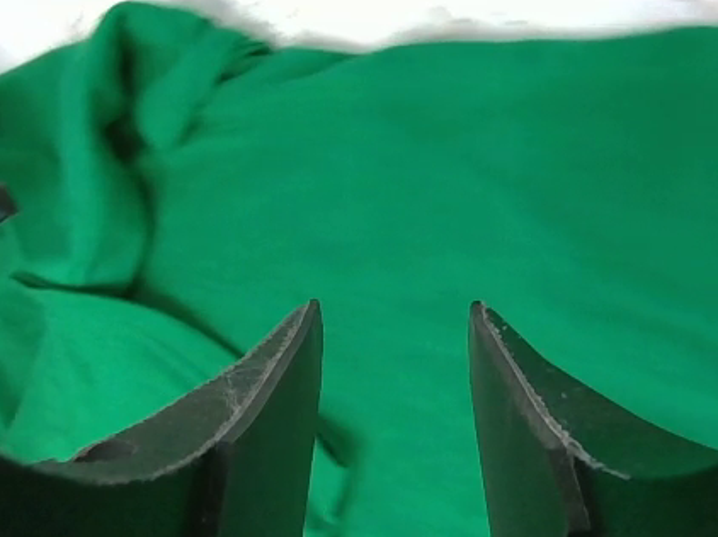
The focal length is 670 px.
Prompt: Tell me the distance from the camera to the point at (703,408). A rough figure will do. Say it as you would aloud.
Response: twenty centimetres

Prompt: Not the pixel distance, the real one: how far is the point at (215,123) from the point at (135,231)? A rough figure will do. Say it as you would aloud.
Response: seven centimetres

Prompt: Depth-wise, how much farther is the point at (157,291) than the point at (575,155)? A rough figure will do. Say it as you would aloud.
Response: ten centimetres

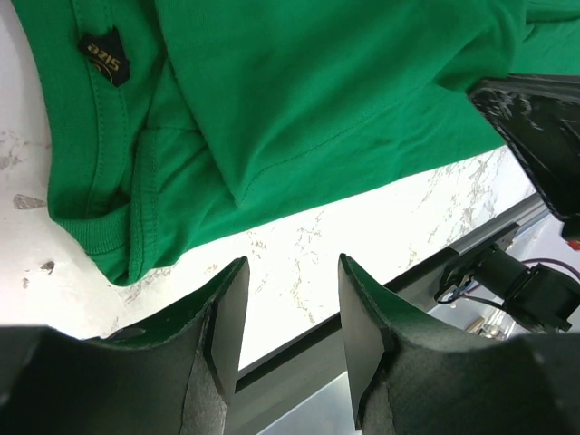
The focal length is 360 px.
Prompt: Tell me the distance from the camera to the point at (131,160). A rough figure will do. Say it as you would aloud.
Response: fifteen centimetres

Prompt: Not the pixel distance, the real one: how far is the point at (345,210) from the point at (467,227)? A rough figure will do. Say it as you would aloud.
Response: twenty-seven centimetres

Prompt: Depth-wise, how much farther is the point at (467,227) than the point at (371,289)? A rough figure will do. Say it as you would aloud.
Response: thirty-seven centimetres

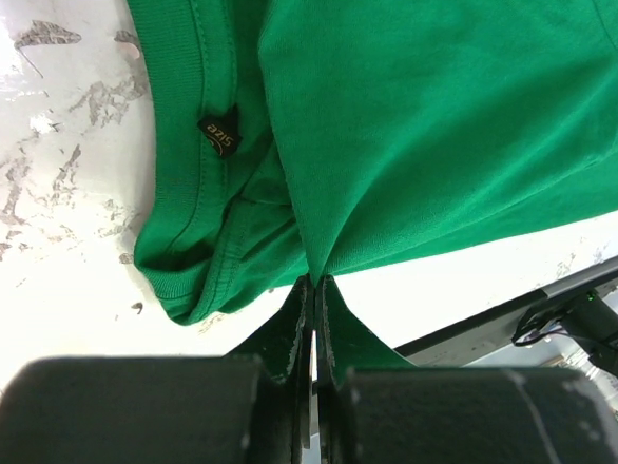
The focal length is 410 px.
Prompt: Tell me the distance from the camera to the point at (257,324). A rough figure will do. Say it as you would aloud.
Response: twenty-six centimetres

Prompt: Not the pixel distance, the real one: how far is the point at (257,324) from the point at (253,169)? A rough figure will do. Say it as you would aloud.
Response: thirteen centimetres

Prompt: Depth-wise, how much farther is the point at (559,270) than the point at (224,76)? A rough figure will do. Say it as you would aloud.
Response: thirty-two centimetres

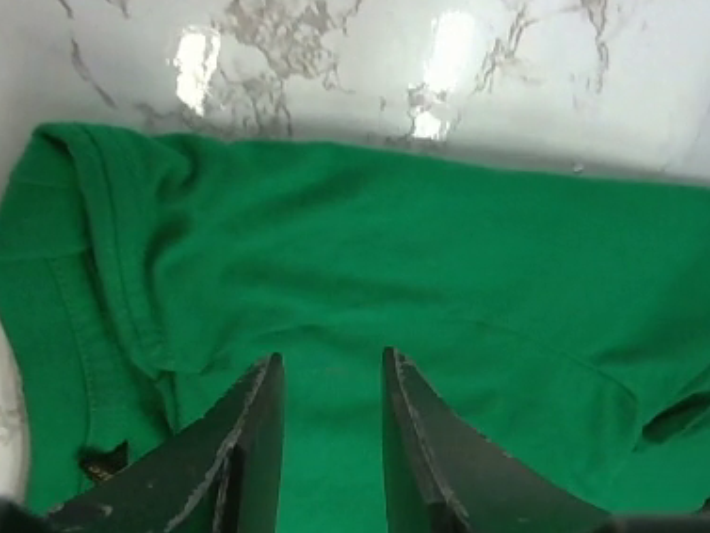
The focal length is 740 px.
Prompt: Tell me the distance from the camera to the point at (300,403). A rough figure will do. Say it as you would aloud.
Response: twenty-three centimetres

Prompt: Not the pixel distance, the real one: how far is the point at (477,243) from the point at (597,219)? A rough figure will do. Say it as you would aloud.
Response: five centimetres

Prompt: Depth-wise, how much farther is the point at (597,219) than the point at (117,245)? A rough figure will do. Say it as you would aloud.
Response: eight centimetres

